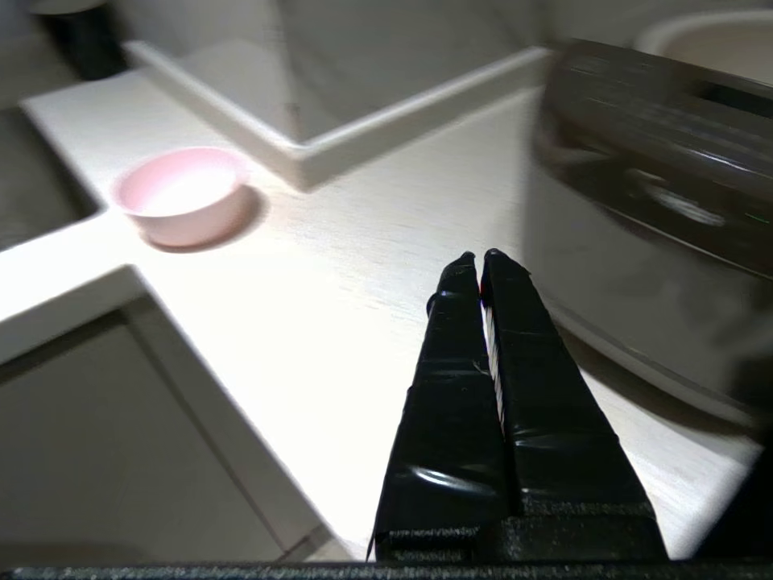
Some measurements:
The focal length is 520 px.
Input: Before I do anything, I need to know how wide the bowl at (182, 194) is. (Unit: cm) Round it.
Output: 12
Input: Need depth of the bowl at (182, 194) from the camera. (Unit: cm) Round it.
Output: 53
